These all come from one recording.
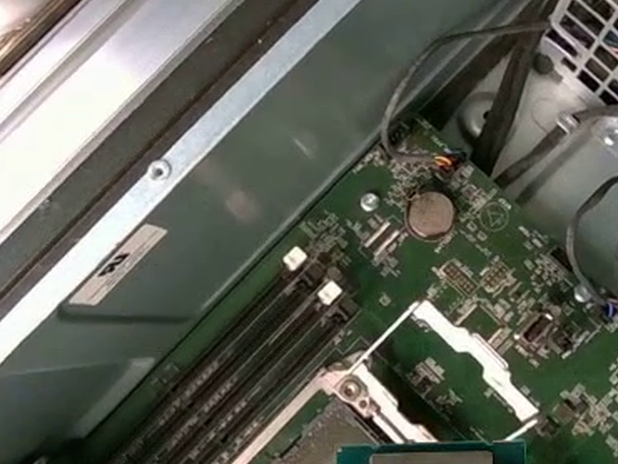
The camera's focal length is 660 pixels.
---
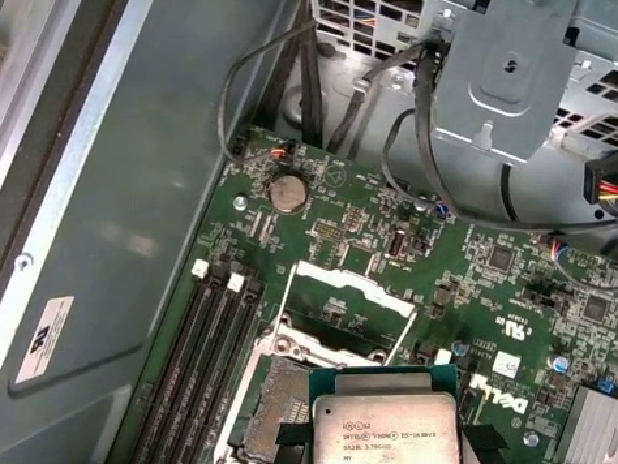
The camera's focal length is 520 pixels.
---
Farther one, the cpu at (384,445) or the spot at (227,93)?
spot at (227,93)
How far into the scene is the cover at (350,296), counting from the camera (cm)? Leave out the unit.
28.5
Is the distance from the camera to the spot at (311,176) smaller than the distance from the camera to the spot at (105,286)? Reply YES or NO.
NO.
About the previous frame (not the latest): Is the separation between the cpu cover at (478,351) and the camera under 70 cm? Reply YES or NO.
YES.
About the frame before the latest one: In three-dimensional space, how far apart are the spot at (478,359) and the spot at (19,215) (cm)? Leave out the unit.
22.8
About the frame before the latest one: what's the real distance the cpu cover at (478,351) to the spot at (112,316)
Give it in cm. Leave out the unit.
14.9
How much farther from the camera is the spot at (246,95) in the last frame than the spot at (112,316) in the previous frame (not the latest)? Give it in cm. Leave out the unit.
7.4
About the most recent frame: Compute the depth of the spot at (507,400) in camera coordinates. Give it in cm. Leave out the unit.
27.4
